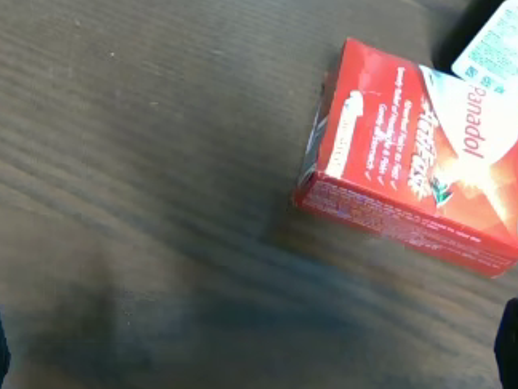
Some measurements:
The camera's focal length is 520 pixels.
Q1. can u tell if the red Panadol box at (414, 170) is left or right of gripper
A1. right

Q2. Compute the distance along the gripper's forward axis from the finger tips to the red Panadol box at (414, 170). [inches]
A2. 4in

